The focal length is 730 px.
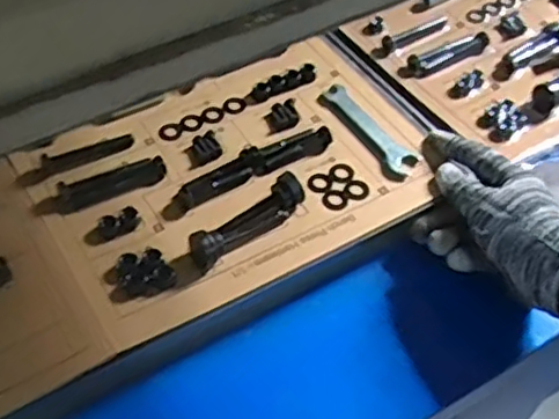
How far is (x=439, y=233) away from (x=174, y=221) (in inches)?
7.93

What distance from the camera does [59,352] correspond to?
0.475m

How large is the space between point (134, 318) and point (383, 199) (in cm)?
21.6

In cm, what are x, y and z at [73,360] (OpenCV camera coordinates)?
(-13.6, 10.0, 47.1)

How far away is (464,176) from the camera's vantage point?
1.879 ft

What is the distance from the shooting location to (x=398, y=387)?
0.508 metres

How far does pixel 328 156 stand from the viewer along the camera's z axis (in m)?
0.604

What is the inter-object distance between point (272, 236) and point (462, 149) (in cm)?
17.0

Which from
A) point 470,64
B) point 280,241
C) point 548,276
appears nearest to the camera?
point 548,276

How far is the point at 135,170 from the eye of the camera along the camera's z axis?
576mm

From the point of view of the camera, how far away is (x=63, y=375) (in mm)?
465

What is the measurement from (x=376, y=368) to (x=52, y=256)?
24.7 centimetres

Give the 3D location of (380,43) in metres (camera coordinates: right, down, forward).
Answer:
(0.101, -0.167, 0.738)

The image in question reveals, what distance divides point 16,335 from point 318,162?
27.0 centimetres

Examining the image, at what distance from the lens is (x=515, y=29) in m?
0.762

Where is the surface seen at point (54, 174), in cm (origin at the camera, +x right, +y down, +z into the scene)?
(-18.2, -2.9, 58.2)

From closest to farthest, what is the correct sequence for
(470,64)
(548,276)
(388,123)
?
(548,276), (388,123), (470,64)

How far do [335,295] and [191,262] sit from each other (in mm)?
109

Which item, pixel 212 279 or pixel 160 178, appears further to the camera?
pixel 160 178

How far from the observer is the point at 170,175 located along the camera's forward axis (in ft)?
1.911

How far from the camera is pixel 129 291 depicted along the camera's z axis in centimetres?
50.5

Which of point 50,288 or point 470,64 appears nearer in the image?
point 50,288

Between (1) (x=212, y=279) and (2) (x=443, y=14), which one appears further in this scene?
(2) (x=443, y=14)
